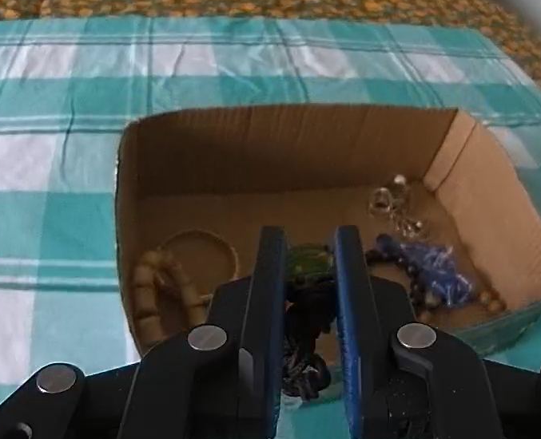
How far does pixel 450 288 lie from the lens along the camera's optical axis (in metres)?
0.37

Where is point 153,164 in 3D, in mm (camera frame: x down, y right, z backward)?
(-41, -91, -375)

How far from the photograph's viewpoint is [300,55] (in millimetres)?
603

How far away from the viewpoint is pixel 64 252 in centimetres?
36.3

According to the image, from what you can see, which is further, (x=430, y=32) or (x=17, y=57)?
(x=430, y=32)

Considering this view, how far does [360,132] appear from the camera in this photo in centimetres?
40.4

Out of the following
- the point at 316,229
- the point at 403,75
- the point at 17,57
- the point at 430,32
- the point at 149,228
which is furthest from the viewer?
the point at 430,32

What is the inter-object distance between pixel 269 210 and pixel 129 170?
0.13 metres

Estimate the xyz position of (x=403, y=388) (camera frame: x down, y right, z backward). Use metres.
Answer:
(0.026, 0.019, -0.071)

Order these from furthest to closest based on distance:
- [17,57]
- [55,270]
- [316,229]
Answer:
[17,57] > [316,229] > [55,270]

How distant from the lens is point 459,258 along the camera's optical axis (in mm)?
410

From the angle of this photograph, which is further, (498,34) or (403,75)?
(498,34)

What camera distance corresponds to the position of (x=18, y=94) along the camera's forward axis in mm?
473

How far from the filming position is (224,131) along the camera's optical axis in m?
0.37

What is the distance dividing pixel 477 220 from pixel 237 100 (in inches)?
10.85

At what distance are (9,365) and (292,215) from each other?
0.26 metres

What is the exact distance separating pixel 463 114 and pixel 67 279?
14.02 inches

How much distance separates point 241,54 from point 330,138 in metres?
0.24

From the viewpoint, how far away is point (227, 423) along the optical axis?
0.07m

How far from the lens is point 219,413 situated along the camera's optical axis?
0.225ft

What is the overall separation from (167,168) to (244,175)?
0.07 meters

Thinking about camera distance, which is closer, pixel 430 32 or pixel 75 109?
pixel 75 109

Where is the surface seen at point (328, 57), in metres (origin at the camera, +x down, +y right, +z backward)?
(-0.208, 0.075, -0.610)
